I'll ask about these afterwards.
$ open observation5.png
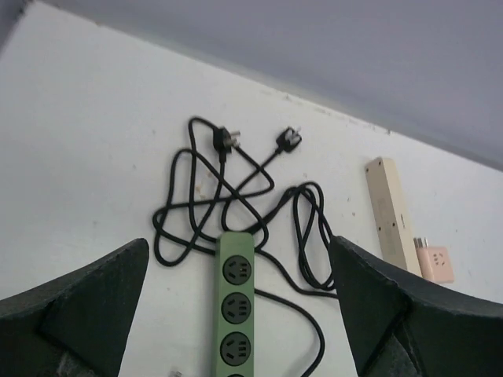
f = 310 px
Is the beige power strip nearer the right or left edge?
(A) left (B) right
(B)
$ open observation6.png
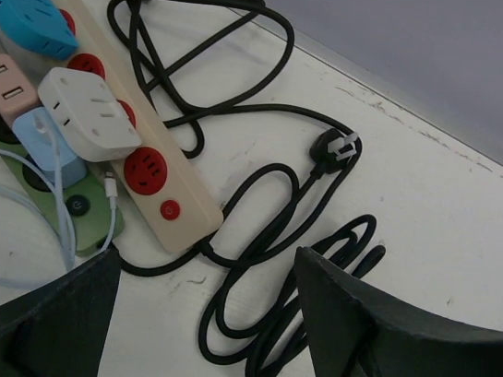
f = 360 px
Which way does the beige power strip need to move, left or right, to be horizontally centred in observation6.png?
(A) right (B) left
(A)
